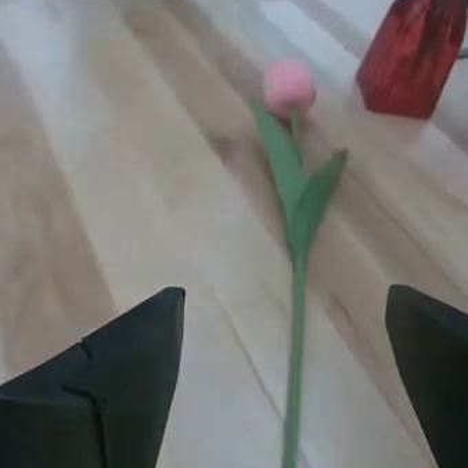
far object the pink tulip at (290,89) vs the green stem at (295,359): The pink tulip.
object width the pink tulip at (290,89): 35 mm.
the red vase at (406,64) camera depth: 316 mm.
